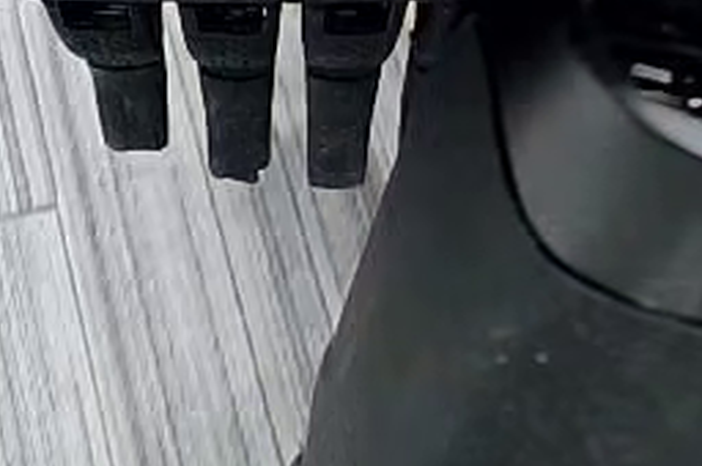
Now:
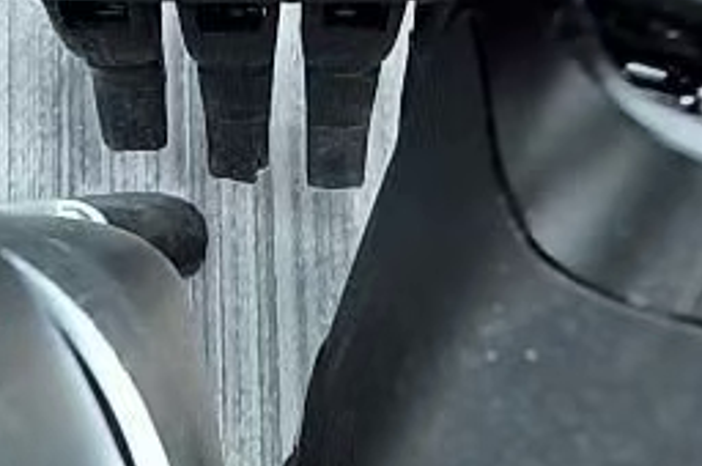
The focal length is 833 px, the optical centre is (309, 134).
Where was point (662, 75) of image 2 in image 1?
on the gripper
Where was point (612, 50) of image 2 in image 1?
on the gripper
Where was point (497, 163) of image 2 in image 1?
on the gripper
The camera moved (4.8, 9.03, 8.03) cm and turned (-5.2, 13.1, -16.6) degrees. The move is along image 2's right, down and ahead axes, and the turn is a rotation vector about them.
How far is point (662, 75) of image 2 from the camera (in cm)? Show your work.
Match in image 1: it moves with the camera, so can't triangulate
Depth ≈ 6.1 cm
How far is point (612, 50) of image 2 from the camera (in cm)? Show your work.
Match in image 1: it moves with the camera, so can't triangulate
Depth ≈ 6.0 cm
